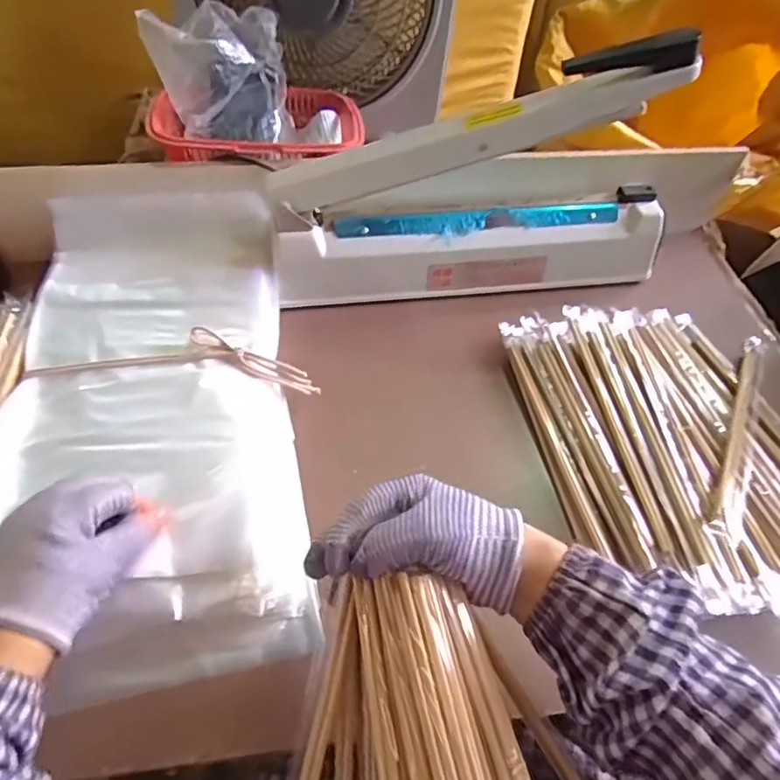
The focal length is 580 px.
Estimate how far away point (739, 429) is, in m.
0.516
